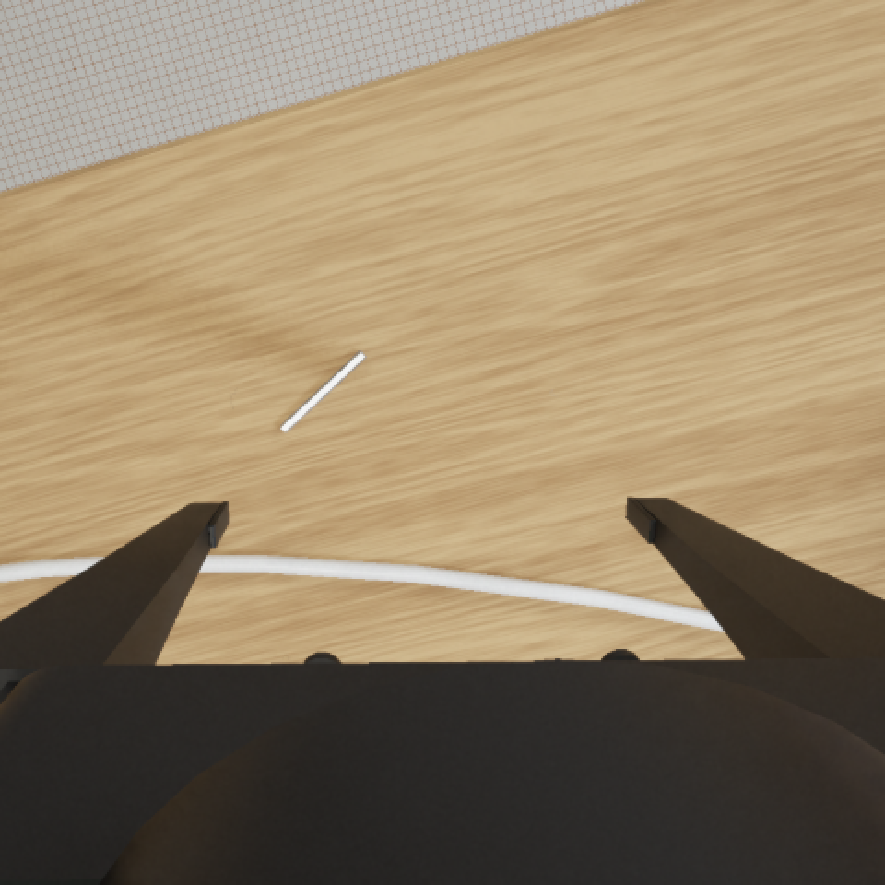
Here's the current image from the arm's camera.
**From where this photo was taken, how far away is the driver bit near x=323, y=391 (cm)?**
21.2

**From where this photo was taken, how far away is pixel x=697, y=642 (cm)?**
23.3

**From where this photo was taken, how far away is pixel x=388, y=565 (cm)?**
22.4

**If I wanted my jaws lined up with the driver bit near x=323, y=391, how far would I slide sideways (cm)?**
2.7 left

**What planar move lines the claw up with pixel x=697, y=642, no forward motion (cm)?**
9.4 right, then 6.9 down

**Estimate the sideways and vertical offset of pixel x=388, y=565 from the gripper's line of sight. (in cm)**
0.8 left, then 4.1 down

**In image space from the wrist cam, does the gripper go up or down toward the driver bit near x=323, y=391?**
up

